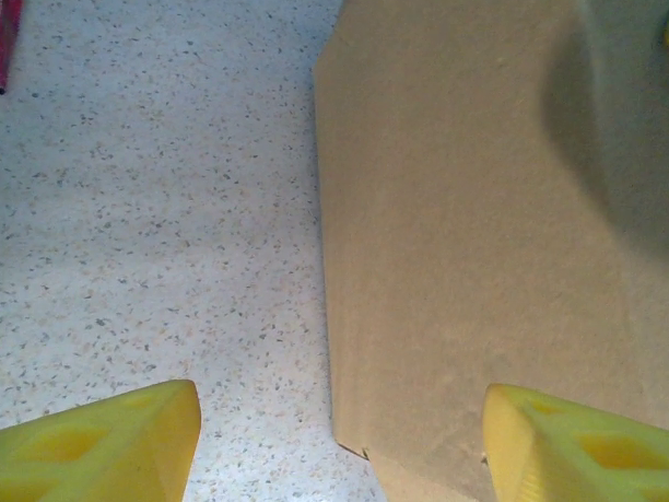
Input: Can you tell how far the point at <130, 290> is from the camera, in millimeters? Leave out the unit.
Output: 253
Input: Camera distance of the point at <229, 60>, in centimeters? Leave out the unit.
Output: 32.1
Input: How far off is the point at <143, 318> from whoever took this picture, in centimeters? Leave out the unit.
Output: 25.3
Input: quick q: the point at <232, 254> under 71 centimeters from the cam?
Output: yes
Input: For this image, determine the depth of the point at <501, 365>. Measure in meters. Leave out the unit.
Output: 0.159
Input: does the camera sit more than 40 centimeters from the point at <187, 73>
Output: no
